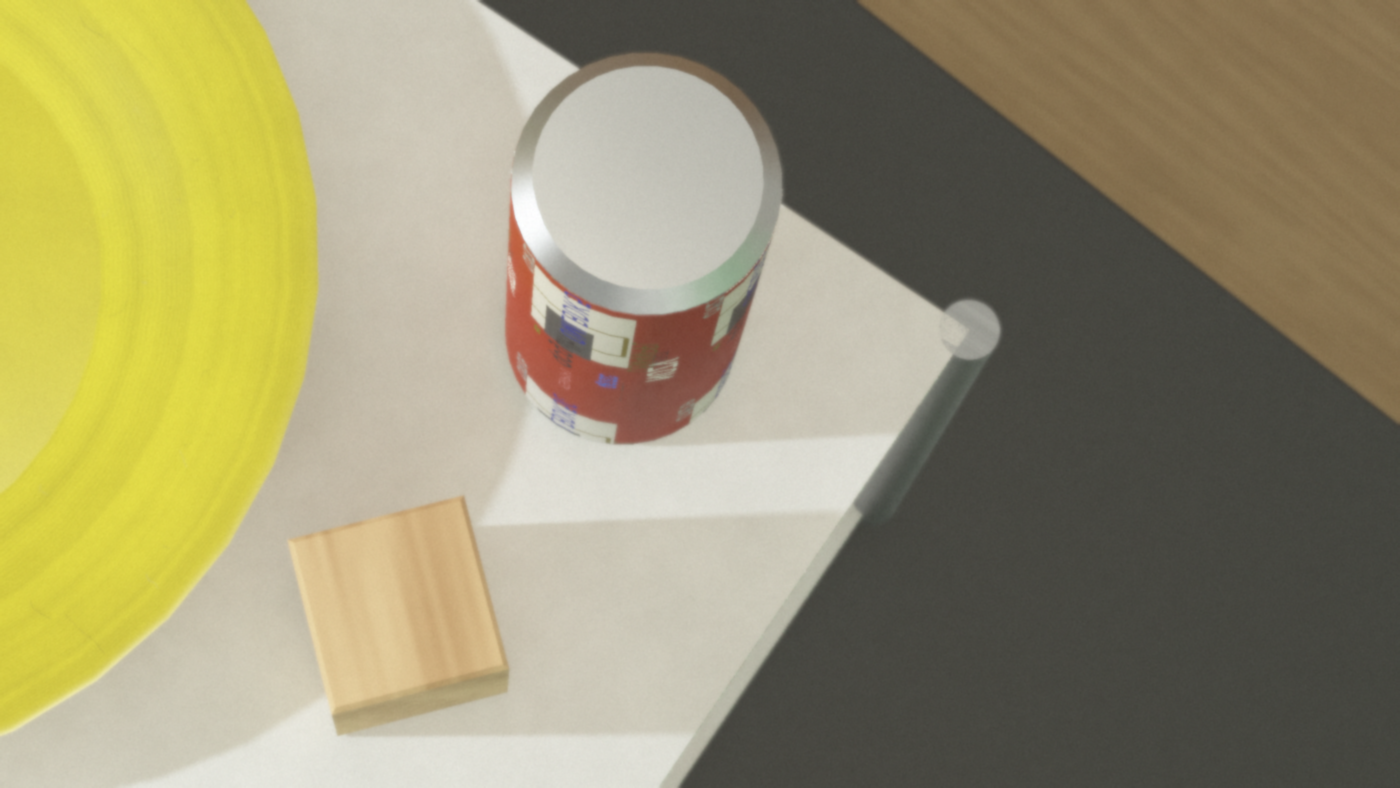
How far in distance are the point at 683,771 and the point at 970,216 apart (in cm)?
18.5

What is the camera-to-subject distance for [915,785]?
3.431 ft

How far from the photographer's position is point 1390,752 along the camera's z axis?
1056 millimetres

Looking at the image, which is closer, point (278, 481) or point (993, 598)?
point (278, 481)

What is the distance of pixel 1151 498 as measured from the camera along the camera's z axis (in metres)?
1.068

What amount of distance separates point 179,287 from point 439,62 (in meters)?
0.082

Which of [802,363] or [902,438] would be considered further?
[902,438]

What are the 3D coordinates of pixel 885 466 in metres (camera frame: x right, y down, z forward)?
(0.049, 0.019, 0.986)

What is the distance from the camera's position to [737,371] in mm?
850

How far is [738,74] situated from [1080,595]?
0.598 feet

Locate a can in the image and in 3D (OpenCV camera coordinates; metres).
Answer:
[636, 244], at (-0.012, -0.029, 0.716)

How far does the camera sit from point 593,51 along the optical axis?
1086 millimetres

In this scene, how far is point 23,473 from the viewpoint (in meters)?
0.830

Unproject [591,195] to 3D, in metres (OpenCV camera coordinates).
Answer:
(-0.021, -0.038, 0.717)

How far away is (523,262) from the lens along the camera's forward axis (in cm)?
73.6

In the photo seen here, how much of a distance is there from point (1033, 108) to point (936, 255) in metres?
0.941

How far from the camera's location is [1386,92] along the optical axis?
6.629 feet

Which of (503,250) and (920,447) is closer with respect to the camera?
(503,250)
